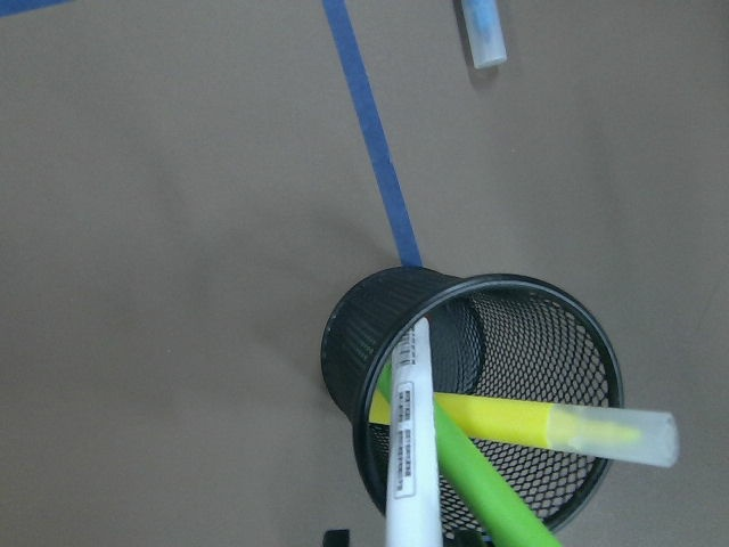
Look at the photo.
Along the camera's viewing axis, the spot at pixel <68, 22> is 21.3 centimeters out.
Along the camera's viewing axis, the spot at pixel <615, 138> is 27.4 centimeters out.
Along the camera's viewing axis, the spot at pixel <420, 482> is 15.1 centimeters out.
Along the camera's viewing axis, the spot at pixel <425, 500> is 14.7 centimeters out.
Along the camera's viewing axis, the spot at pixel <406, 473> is 15.4 centimeters out.
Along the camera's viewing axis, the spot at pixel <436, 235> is 25.6 centimeters out.
